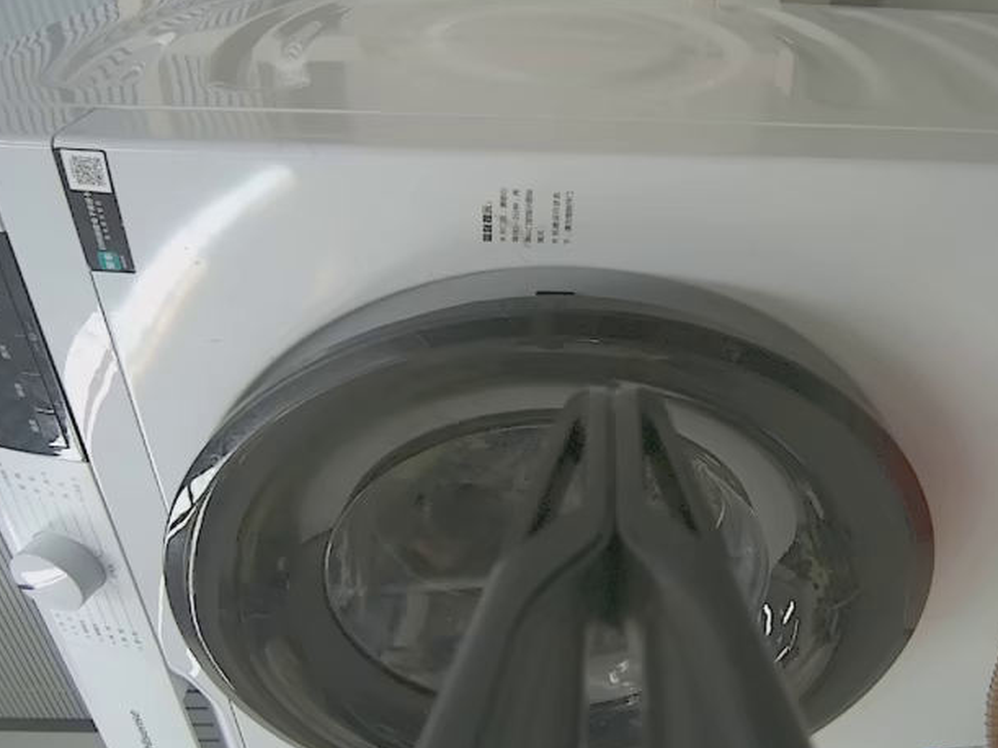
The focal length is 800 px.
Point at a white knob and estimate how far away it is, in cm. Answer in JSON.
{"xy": [56, 570], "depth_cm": 47.4}
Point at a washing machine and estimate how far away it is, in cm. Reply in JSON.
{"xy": [288, 222], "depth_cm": 38.2}
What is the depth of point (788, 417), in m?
0.386
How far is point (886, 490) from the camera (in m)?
0.416
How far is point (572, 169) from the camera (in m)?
0.370
